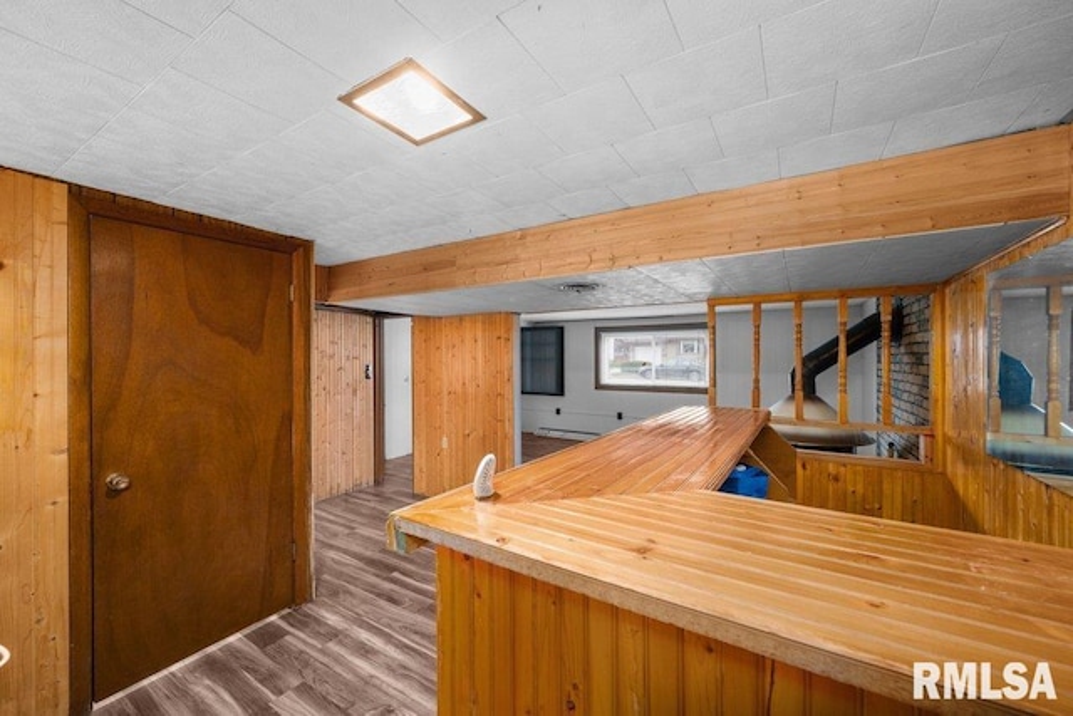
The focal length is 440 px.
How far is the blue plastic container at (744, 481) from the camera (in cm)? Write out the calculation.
Endpoints: (721, 486), (767, 495)
Physical size: about 24.8 cm
Apparent size = sqrt((767 - 721)^2 + (495 - 486)^2) = 47 px
Distance = focal length * physical size / apparent size = 440 * 24.8 / 47 = 232.2 cm
